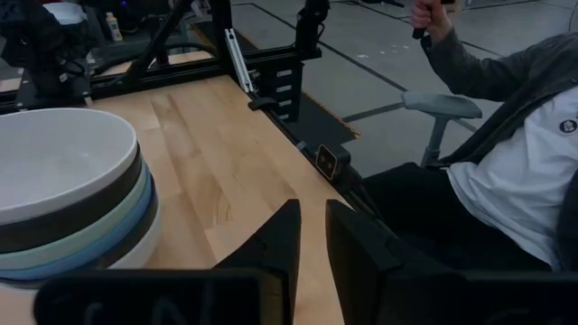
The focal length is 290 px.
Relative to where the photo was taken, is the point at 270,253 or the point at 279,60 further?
the point at 279,60

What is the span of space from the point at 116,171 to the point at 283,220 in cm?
20.5

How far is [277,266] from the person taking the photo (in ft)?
0.20

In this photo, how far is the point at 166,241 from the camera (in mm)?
369

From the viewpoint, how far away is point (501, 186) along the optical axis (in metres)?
0.55

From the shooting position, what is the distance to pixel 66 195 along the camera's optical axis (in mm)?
205

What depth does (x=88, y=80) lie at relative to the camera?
0.65m

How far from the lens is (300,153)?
1.746ft

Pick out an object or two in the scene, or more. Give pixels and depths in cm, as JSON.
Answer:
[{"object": "table", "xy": [257, 158], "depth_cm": 51.5}]

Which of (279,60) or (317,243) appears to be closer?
(317,243)

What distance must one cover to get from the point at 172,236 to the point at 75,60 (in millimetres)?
520

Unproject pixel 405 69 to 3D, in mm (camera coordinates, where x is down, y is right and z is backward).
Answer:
(-996, 1200, -3037)

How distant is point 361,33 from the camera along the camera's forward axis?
157.27 inches

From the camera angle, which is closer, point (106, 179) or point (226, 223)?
point (106, 179)

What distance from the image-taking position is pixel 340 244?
3.36 inches

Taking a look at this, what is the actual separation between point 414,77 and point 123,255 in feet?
10.22

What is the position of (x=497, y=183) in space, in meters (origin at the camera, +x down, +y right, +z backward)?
(0.036, 0.400, -0.561)
